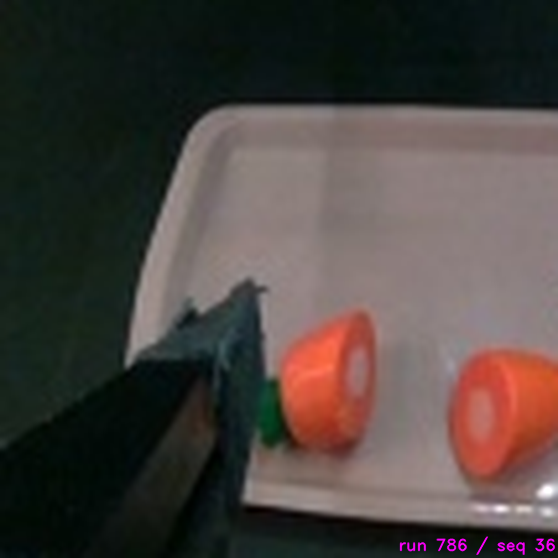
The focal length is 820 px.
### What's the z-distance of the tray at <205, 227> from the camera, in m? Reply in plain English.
Measured from the camera, the tray at <205, 227> is 0.381 m away.

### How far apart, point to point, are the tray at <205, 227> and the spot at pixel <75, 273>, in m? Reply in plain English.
The tray at <205, 227> and the spot at pixel <75, 273> sit about 0.061 m from each other.

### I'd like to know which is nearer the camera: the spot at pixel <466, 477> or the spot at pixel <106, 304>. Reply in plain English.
Weighing the spot at pixel <466, 477> against the spot at pixel <106, 304> for camera distance, the nearer is the spot at pixel <466, 477>.

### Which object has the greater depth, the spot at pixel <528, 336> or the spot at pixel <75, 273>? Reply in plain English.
Comparing the spot at pixel <528, 336> with the spot at pixel <75, 273>, the object at greater depth is the spot at pixel <75, 273>.

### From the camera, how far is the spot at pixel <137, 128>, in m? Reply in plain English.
Looking through the camera, the spot at pixel <137, 128> is about 0.423 m away.

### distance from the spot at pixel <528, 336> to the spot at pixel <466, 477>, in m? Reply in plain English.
As the crow flies, the spot at pixel <528, 336> to the spot at pixel <466, 477> is 0.053 m.

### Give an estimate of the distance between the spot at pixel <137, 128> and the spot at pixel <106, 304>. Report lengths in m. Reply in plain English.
The vector from the spot at pixel <137, 128> to the spot at pixel <106, 304> has a length of 0.081 m.

